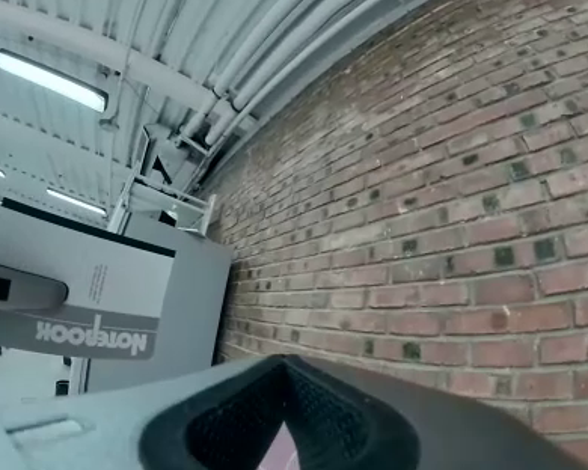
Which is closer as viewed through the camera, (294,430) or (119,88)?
(294,430)

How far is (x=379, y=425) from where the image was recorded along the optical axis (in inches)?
2.08

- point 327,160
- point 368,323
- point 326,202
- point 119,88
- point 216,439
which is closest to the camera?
point 216,439

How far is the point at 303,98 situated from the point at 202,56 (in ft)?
3.128

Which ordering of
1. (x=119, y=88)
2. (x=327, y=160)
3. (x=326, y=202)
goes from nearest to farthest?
1. (x=326, y=202)
2. (x=327, y=160)
3. (x=119, y=88)

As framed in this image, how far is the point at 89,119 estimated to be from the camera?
1934 mm

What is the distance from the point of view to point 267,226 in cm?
103.3

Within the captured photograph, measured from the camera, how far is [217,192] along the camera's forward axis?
6.167 feet

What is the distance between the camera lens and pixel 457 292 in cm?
39.6

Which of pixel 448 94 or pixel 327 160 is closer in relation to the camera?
pixel 448 94

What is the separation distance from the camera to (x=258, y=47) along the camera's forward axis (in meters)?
1.043

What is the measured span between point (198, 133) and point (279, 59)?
1.017 metres

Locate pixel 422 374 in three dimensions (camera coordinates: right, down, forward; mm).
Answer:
(265, 279, 383)

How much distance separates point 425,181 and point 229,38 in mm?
1659

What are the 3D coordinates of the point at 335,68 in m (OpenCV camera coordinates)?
(0.235, -0.918, 1.098)

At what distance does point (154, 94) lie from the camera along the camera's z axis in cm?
171.1

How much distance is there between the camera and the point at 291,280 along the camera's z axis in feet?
2.574

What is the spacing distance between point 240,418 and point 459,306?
1.557 feet

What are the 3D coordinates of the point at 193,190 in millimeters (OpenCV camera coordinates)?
(-1158, -524, 2480)

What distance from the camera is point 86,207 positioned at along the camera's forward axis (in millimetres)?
3429

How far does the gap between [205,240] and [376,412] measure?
3.340 feet

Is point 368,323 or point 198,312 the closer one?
point 368,323

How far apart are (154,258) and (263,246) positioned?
78.2 cm
